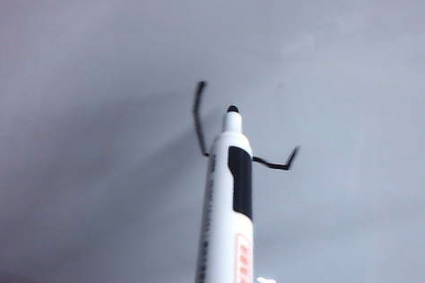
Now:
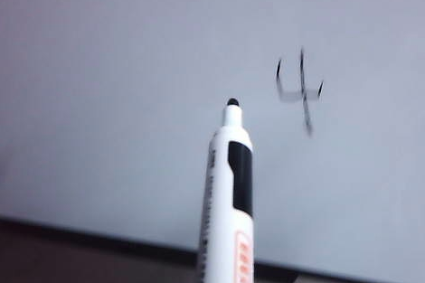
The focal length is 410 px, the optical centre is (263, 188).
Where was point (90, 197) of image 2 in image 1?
out of view
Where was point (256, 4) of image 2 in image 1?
out of view
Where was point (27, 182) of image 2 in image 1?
out of view
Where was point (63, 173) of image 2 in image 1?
out of view
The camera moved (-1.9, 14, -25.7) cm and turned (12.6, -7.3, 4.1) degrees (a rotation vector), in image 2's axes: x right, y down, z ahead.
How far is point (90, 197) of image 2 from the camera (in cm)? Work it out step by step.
Same point in image 1: out of view, so can't triangulate
Depth: about 68.1 cm
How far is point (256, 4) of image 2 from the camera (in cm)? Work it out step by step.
Same point in image 1: out of view, so can't triangulate
Depth: about 43.6 cm
